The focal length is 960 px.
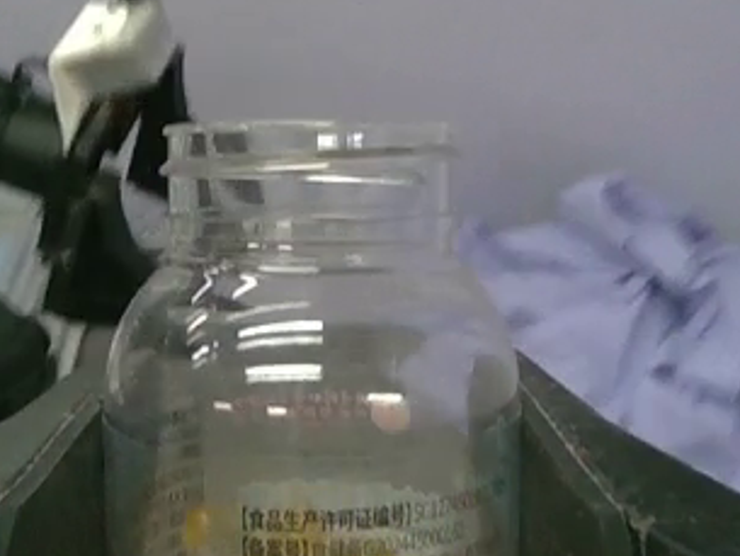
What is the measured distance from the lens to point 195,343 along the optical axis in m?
0.104

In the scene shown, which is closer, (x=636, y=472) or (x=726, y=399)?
(x=636, y=472)

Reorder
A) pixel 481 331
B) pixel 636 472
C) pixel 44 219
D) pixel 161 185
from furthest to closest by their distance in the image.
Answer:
pixel 161 185 → pixel 44 219 → pixel 481 331 → pixel 636 472

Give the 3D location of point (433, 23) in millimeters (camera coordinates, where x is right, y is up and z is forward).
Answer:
(55, 223, 829)

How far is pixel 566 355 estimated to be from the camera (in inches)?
30.79

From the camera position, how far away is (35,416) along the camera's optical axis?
10.9 centimetres

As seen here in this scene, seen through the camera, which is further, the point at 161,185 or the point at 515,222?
the point at 515,222

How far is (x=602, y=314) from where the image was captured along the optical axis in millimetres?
790

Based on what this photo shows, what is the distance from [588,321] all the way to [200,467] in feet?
2.347

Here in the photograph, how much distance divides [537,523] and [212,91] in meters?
0.804

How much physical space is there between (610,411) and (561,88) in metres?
0.307

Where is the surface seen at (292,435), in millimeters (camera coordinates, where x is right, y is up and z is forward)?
(-8, -16, 98)

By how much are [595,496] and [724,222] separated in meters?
0.978

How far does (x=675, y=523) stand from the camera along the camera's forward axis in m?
0.079

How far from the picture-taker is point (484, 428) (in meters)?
0.107

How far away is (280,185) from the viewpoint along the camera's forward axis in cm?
10.4

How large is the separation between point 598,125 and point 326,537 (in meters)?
0.858

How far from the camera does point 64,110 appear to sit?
46.6 centimetres

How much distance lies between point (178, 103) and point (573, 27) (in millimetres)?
435

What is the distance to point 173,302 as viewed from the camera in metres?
0.109

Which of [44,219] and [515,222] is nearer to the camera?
[44,219]

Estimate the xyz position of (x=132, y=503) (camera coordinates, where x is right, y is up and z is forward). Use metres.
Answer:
(-0.027, -0.025, 0.107)

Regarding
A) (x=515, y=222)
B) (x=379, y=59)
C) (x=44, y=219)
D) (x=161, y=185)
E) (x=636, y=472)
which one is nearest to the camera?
(x=636, y=472)
